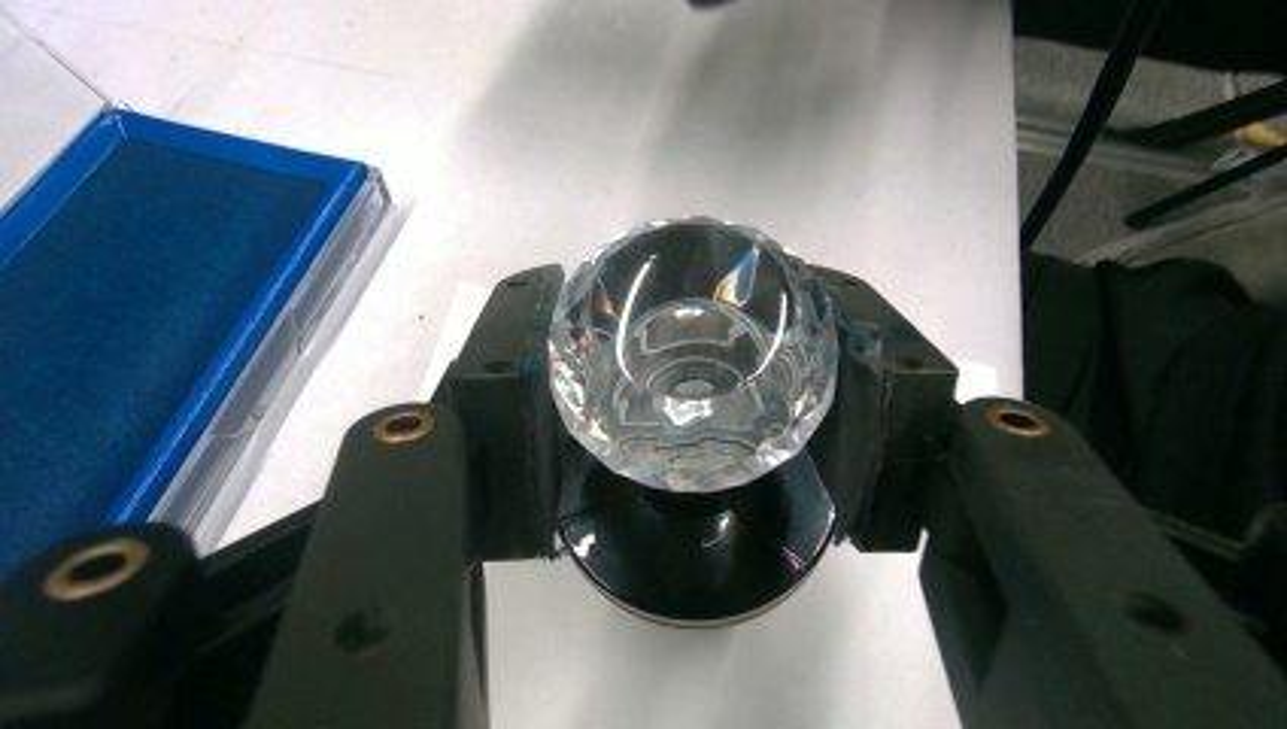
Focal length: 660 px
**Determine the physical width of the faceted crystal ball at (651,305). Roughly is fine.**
Approximately 4 centimeters.

